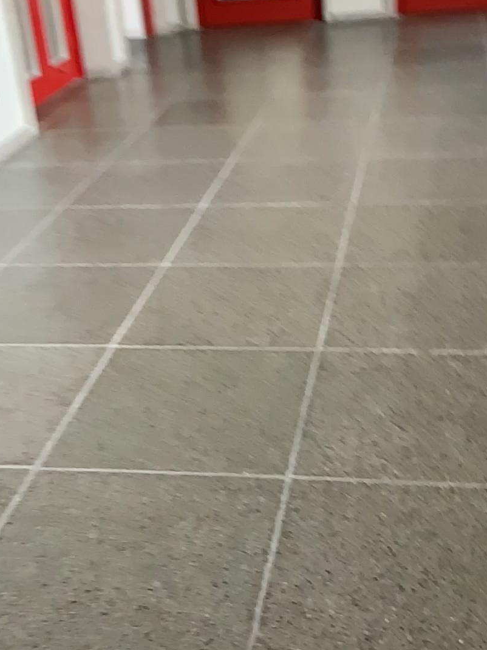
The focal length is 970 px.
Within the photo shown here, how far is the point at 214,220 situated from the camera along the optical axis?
420 centimetres

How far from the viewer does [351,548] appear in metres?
2.25

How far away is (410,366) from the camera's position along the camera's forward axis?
116 inches

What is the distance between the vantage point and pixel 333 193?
173 inches

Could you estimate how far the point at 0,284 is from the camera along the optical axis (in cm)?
377

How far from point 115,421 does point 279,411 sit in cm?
47

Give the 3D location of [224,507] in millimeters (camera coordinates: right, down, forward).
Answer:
(-47, 445, 2427)

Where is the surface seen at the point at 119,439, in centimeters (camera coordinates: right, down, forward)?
(-34, 31, 273)

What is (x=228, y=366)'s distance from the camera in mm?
3046

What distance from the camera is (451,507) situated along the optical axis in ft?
7.68

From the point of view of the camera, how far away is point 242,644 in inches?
79.6

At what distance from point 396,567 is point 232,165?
3.01 m

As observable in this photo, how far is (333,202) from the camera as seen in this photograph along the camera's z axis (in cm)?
428

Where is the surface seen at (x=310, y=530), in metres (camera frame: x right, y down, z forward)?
(0.16, 0.48, 2.32)
